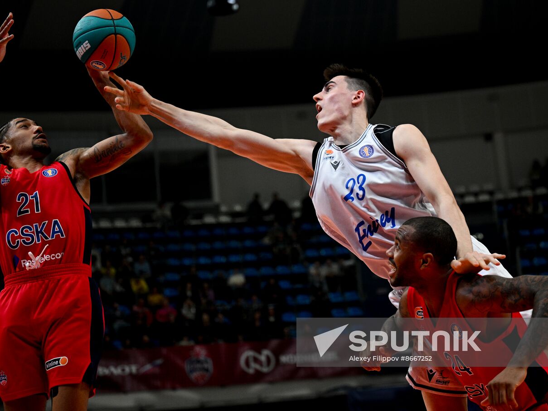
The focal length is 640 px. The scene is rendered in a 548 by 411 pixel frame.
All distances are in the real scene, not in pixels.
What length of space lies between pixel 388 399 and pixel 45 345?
6441mm

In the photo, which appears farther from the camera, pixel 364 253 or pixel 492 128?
pixel 492 128

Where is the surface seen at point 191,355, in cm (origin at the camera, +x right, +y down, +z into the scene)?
(-146, 263, 1120)

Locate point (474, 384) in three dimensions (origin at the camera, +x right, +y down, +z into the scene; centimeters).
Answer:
(107, 95, 338)

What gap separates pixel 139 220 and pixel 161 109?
570 inches

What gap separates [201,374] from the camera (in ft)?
36.7

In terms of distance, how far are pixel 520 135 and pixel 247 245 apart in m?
10.6

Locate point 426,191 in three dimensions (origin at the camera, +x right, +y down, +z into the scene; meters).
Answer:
(0.85, -0.08, 3.55)

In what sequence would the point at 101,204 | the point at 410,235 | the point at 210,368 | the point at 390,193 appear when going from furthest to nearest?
the point at 101,204 > the point at 210,368 > the point at 390,193 > the point at 410,235

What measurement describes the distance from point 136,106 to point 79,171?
0.57m

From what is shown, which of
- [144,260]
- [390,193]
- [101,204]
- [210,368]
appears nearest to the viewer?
[390,193]

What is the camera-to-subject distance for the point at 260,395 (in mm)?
11141

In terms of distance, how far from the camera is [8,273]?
150 inches

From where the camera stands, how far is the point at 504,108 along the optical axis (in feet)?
70.3

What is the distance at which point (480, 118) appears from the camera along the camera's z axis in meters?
21.5

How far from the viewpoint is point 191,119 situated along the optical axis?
4344mm

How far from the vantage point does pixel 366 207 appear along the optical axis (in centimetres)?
382

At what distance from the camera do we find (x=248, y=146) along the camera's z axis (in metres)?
4.22

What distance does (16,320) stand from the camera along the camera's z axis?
361 cm

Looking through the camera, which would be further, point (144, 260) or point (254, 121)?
point (254, 121)

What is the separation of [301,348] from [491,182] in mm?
11804

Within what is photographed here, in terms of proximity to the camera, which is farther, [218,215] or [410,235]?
[218,215]

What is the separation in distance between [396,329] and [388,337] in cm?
7
